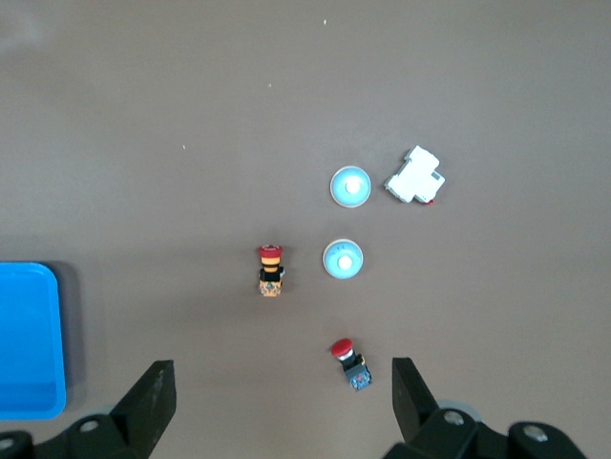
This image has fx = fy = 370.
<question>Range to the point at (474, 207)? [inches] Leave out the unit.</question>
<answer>23.3</answer>
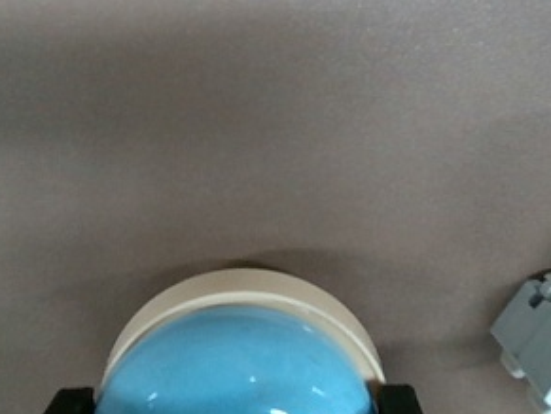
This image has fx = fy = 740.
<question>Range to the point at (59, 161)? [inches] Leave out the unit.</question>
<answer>6.4</answer>
